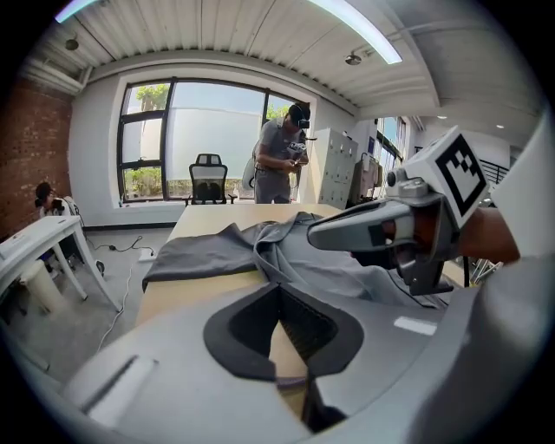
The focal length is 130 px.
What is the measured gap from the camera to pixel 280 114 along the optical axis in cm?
216.9

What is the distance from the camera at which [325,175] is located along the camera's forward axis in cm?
214.6

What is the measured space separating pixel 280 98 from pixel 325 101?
0.94m

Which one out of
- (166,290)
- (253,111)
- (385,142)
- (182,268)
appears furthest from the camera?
(385,142)

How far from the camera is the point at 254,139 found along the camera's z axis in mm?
2200

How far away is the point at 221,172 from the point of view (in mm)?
1712

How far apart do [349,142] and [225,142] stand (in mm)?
2333

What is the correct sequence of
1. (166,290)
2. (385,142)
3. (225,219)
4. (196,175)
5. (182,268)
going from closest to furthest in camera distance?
(166,290)
(182,268)
(225,219)
(196,175)
(385,142)

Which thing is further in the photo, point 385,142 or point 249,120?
point 385,142

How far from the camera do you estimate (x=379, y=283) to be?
22.5 centimetres

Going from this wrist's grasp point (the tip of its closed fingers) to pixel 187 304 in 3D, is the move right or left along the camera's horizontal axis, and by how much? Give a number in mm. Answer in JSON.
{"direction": "left", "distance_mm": 150}

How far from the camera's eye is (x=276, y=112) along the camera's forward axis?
212.4 cm

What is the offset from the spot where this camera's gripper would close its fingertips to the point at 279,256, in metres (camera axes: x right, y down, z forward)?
(0.001, 0.030, 0.178)

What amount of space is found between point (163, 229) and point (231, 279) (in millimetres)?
2233

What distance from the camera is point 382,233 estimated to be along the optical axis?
95 mm

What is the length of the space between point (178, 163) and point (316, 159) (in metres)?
2.45

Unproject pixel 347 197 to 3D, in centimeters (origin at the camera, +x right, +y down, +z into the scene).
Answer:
(153.2, -47.2, 257.5)

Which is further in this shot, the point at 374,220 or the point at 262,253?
the point at 262,253

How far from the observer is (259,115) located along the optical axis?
2.07m

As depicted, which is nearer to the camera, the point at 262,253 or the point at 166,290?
the point at 166,290

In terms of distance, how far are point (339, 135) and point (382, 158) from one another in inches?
135.15

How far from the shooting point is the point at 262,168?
122.4 centimetres

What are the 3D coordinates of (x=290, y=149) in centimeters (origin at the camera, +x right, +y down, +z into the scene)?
(12.0, -58.0, 100.8)

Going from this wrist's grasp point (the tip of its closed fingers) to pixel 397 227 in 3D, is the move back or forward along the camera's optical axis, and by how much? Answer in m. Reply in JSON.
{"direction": "back", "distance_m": 0.022}

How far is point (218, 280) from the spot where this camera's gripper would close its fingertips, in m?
0.18

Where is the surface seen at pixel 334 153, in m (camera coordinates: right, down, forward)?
(1.035, -1.156, 2.056)

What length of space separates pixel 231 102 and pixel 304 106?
71.19 inches
